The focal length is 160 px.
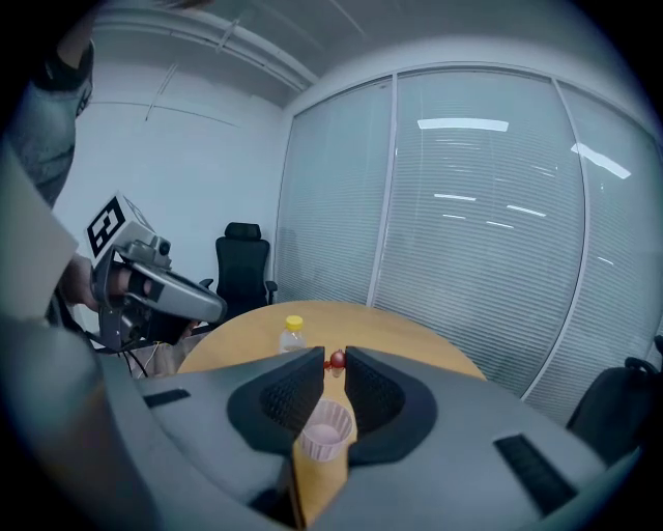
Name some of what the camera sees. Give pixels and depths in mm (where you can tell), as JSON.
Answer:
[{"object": "bottle", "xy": [293, 335], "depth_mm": 353}, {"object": "cup", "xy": [326, 429]}]

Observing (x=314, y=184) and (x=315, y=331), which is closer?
(x=315, y=331)

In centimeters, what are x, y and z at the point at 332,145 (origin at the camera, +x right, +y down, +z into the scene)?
(-0.7, -95.2, 105.2)

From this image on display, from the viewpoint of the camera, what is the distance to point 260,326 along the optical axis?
57.5 cm

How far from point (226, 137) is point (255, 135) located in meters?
0.33

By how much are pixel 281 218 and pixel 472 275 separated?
1.59 m

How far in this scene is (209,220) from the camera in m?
1.25

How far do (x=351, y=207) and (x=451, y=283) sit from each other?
748 millimetres

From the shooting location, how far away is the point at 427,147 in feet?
2.19

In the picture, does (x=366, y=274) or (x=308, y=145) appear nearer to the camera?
(x=366, y=274)

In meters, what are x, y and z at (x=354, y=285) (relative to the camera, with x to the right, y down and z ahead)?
(0.148, 0.128, 1.042)

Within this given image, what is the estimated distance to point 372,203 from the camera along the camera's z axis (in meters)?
0.91

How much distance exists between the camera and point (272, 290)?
1270 millimetres

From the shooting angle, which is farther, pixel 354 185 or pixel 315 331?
pixel 354 185

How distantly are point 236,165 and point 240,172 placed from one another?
0.286 feet

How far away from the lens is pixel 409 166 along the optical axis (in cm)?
74.9

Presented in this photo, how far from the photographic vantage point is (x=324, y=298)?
122.4 centimetres

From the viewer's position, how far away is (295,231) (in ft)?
4.52
